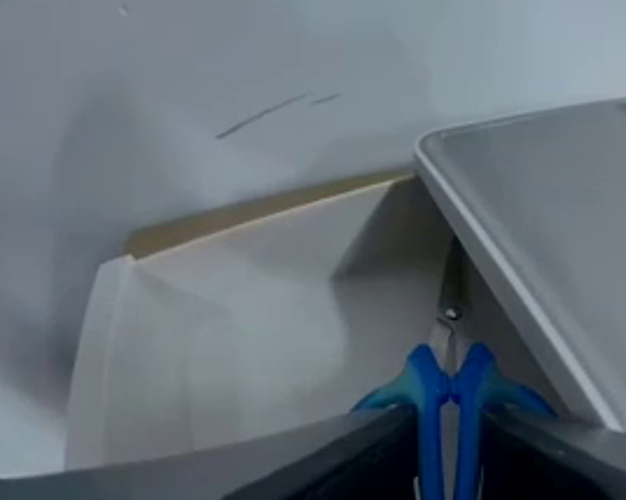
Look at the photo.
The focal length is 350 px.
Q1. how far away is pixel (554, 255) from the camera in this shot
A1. 0.092 metres

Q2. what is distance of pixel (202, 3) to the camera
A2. 0.206 metres

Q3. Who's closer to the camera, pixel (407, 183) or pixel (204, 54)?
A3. pixel (407, 183)

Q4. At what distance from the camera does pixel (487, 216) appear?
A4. 0.112 metres

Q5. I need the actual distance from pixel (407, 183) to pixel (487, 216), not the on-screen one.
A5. 0.054 metres

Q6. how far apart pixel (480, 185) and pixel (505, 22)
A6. 0.174 metres

